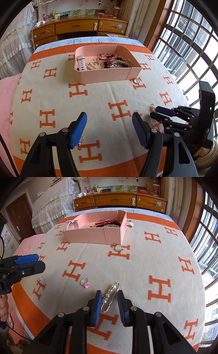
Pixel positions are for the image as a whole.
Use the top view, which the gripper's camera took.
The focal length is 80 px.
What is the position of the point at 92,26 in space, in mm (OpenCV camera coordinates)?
(-181, -735, 705)

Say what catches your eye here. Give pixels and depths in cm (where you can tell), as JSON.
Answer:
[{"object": "pink-stone ring", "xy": [142, 114]}, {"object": "pale watch strap", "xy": [81, 62], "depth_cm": 18.2}, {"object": "small ring", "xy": [81, 140]}]

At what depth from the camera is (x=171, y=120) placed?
0.437 ft

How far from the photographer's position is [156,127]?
178 mm

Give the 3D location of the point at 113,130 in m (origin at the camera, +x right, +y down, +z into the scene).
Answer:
(0.010, 0.079, 0.164)

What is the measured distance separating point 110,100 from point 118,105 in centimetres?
2.3

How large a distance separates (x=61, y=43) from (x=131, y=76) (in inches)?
15.48

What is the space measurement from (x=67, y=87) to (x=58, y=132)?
0.516 feet

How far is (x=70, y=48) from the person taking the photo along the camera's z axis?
0.307 m

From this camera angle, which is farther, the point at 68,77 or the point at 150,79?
the point at 150,79

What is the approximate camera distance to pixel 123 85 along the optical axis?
23.4 centimetres

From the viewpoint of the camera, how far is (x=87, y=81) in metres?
0.209

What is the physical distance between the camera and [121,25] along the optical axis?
2.415 ft

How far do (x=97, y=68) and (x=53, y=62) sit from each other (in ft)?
0.562

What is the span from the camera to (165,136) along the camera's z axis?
6.3cm

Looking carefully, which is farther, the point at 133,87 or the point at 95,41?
the point at 95,41

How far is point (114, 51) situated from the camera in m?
0.292

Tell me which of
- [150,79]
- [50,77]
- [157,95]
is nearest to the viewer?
[50,77]
